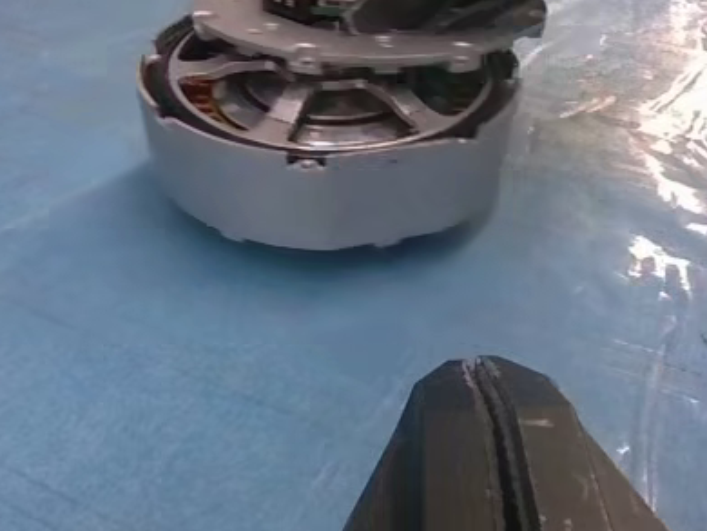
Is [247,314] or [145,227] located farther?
[145,227]

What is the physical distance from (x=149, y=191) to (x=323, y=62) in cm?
6.8

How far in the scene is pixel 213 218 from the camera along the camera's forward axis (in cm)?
16.6

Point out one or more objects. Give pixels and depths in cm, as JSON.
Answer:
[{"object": "motor housing", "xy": [327, 180], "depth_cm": 15.1}, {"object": "spoked rotor", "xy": [292, 96], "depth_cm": 15.9}]

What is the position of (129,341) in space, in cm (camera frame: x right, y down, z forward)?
(-4.6, 1.6, 14.9)

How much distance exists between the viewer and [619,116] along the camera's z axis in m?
0.243

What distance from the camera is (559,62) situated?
28.1 cm

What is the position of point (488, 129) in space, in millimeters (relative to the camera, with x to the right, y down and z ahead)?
(30, -30, 161)

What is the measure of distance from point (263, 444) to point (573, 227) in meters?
0.104

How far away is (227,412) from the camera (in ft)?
0.438

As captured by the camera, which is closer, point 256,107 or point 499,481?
point 499,481

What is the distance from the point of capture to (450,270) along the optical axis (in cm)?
17.0

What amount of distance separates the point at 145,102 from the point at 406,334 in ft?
0.257

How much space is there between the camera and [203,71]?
0.557 ft

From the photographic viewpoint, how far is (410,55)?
0.505 ft

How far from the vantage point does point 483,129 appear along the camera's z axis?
0.159m

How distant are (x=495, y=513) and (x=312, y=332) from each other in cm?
9.0

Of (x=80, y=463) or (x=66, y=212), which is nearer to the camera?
(x=80, y=463)
